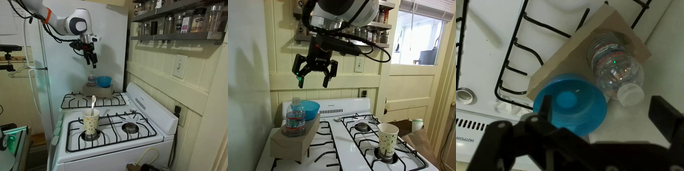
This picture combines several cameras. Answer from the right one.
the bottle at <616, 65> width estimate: 7 cm
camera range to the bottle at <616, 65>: 24 cm
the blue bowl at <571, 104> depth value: 35 cm
